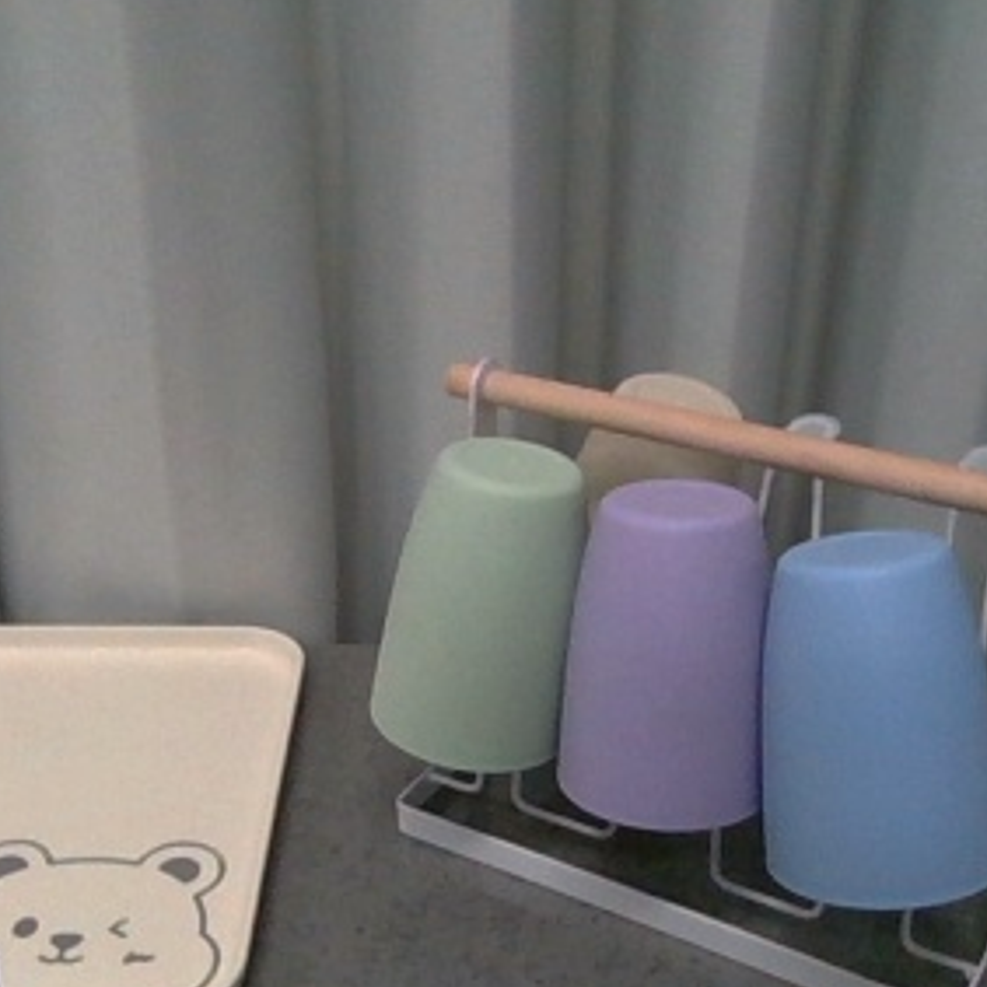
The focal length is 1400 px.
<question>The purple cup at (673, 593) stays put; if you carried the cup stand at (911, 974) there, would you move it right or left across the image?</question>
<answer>left</answer>
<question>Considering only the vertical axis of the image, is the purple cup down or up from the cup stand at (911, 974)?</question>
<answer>up</answer>
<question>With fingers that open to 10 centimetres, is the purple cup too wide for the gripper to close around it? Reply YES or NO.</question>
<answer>NO</answer>
